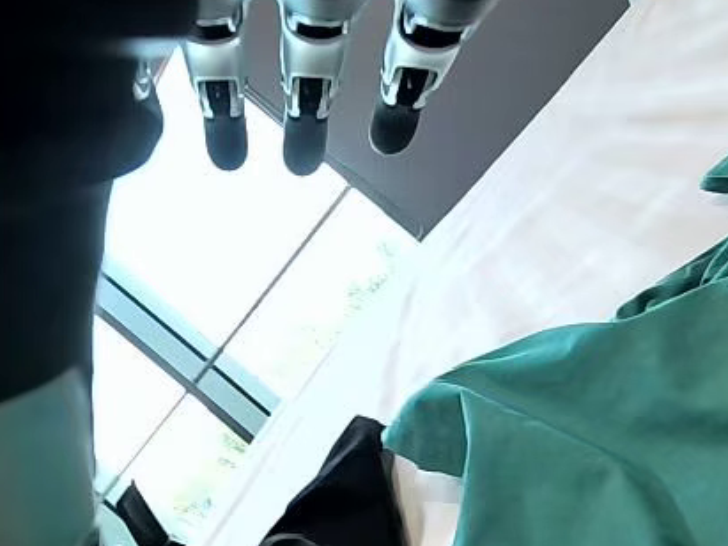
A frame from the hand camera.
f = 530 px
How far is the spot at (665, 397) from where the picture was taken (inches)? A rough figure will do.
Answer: Estimated at 8 inches.
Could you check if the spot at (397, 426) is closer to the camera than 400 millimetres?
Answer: Yes.
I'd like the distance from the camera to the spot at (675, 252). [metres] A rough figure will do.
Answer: 0.30 metres from the camera.
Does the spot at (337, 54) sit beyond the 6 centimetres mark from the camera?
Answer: Yes.
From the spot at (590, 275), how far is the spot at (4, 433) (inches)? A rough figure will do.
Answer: I'd say 14 inches.
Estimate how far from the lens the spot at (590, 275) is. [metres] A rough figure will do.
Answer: It's 0.35 metres away.
